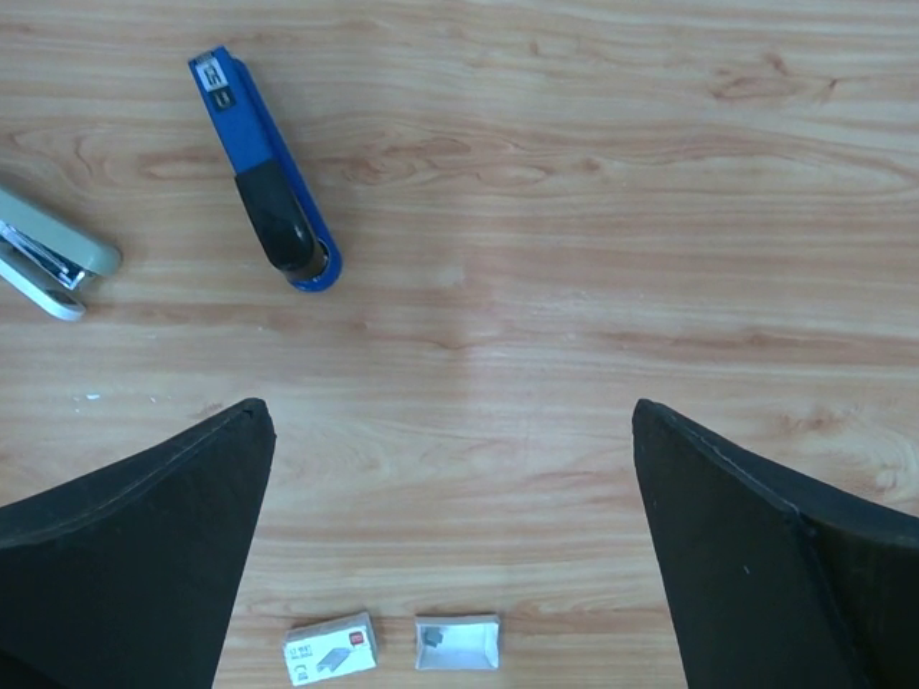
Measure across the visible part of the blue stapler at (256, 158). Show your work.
Actual size ≈ 15.2 cm
Edge pixels: (204, 54), (322, 291)
Size in pixels = √((322 - 204)² + (291 - 54)²) = 265 px
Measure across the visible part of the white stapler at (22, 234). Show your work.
Actual size ≈ 4.4 cm
Edge pixels: (1, 274), (36, 209)
Size in pixels = √((36 - 1)² + (274 - 209)²) = 74 px
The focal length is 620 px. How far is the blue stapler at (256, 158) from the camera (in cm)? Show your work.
Distance from the camera = focal length · actual size / size in pixels = 620 · 15.2 / 265 = 35.6 cm
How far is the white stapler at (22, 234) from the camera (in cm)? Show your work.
Distance from the camera = focal length · actual size / size in pixels = 620 · 4.4 / 74 = 36.9 cm
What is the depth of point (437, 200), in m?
0.398
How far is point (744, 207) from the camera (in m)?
0.407
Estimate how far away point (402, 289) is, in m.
0.400
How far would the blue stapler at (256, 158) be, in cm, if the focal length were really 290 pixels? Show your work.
Distance from the camera = focal length · actual size / size in pixels = 290 · 15.2 / 265 = 16.6 cm
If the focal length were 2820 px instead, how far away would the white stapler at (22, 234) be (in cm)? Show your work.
Distance from the camera = focal length · actual size / size in pixels = 2820 · 4.4 / 74 = 167.7 cm
